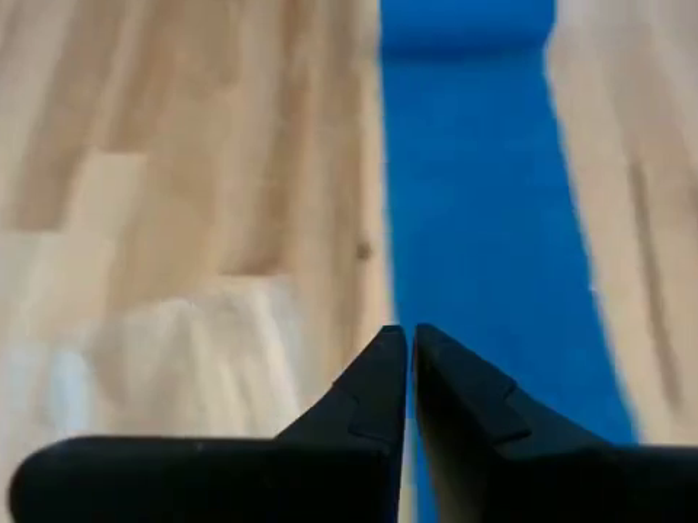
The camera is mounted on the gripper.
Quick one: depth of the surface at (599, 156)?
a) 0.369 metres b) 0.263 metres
b)
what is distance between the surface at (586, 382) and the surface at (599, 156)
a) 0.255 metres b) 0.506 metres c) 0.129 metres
c)
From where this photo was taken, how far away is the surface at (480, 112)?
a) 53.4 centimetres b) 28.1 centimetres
b)
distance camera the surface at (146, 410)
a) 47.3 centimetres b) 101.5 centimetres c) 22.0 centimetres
c)
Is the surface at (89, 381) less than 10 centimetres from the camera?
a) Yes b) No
b)
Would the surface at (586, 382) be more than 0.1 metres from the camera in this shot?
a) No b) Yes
b)
